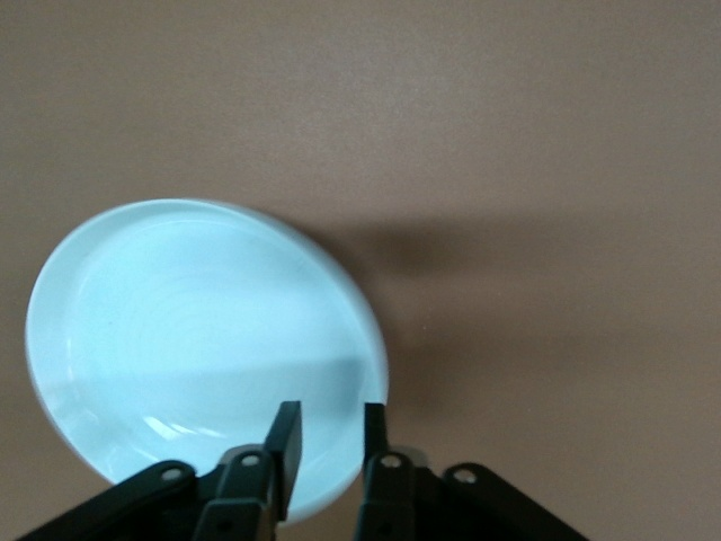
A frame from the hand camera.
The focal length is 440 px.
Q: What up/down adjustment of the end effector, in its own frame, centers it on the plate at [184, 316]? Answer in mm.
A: up: 32 millimeters
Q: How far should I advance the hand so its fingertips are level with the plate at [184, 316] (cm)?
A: about 5.7 centimeters
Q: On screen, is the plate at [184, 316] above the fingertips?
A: yes
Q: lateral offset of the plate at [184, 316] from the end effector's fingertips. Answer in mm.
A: left: 78 millimeters
